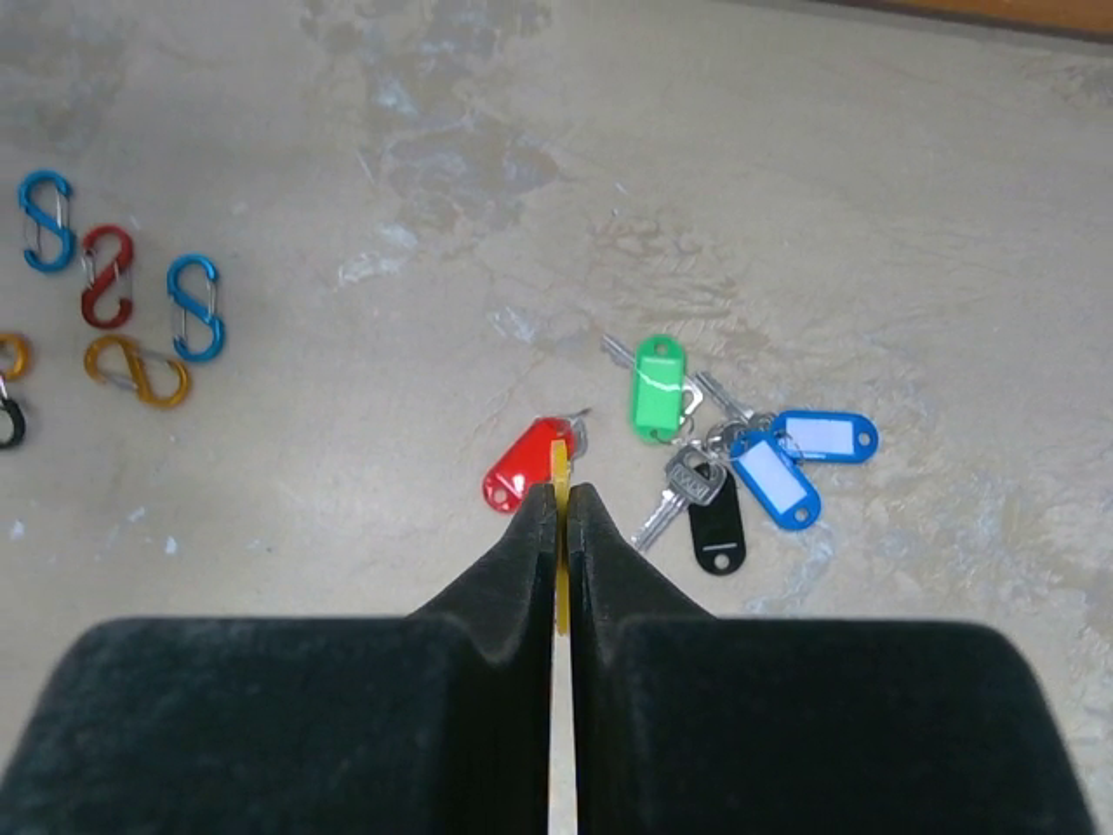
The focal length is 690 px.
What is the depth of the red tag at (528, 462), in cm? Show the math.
Real span ≈ 6.1 cm
Opposite edges: (484, 500), (589, 411)
Span in pixels = √((589 − 484)² + (500 − 411)²) = 138 px
Depth = focal length × real span / span in pixels = 690 × 6.1 / 138 = 30.5 cm
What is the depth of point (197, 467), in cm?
30.6
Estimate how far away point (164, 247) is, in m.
0.323
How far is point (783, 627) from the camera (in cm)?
3.5
